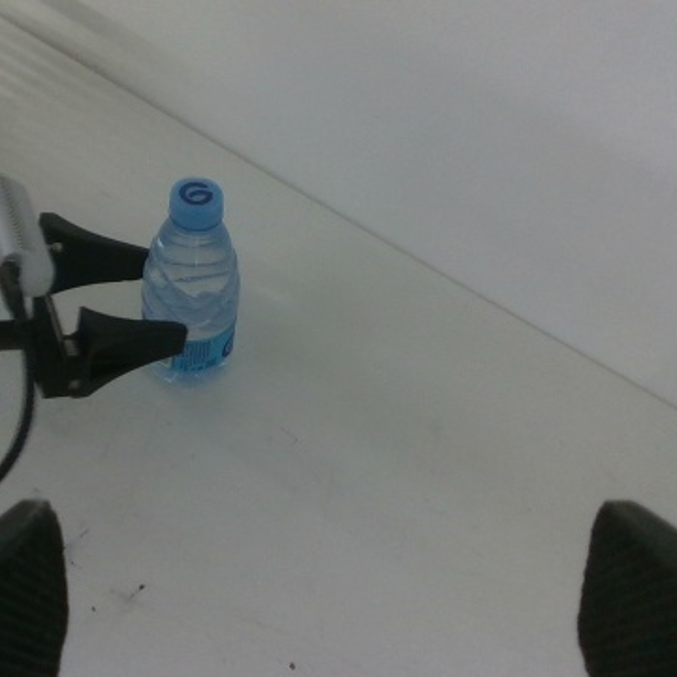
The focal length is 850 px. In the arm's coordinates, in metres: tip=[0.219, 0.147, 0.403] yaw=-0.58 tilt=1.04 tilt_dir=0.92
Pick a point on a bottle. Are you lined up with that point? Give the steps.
Bottle: pixel (194, 283)
Going straight down, the gripper lands: below the image
Offset right in the image ≈ -0.026 m
Offset up in the image ≈ 0.311 m
Image right, in the arm's axes = (cos(yaw), sin(yaw)) = (cos(-0.58), sin(-0.58)) = (0.836, -0.548)
Image up, in the arm's axes = (-sin(yaw), cos(yaw)) = (0.548, 0.836)
Move = offset right · image right + offset up · image up = -0.026 · (0.836, -0.548) + 0.311 · (0.548, 0.836) = (0.149, 0.274) m
Goal = tip + move = (0.219, 0.147) + (0.149, 0.274) = (0.368, 0.421) m
Length of the move = √(0.149² + 0.274²) = 0.312 m
Lined up (within 0.02 m)? 0.312 ≥ 0.02, so no
